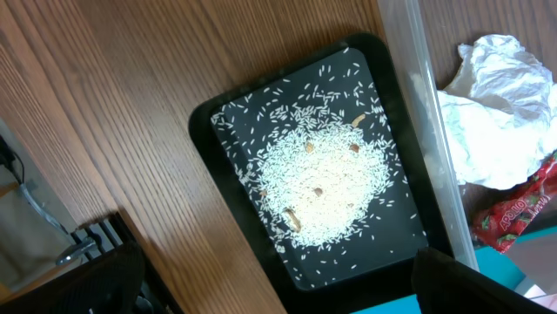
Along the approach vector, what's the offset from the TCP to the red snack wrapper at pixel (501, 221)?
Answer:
15.2 cm
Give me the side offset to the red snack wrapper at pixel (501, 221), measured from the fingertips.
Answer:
right: 22.0 cm
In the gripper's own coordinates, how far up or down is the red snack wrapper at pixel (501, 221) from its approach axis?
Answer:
down: 11.1 cm
